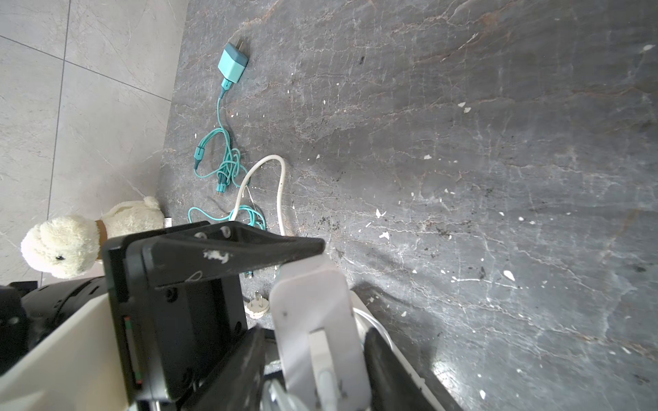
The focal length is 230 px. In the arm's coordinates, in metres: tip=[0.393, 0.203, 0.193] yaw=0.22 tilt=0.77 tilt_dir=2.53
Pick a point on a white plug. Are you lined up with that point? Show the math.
White plug: at (313, 312)
Going straight down, the gripper lands at: (411, 270)
Gap right in the image ≈ 0.007 m (measured parallel to the ground, though from here the point appears left of the landing spot)
Gap up in the image ≈ 0.015 m (measured parallel to the ground, though from here the point appears below the landing spot)
Image right, in the arm's axes = (cos(yaw), sin(yaw)) = (cos(0.22), sin(0.22)) = (0.976, 0.218)
Image up, in the arm's axes = (-sin(yaw), cos(yaw)) = (-0.218, 0.976)
Move = gap right × image right + gap up × image up = 0.007 × (0.976, 0.218) + 0.015 × (-0.218, 0.976) = (0.004, 0.016) m
Target = tip + move = (0.393, 0.203) + (0.004, 0.016) = (0.397, 0.219) m
Length of the move = √(0.004² + 0.016²) = 0.016 m
Lined up (within 0.02 m)? 0.016 < 0.02, so yes
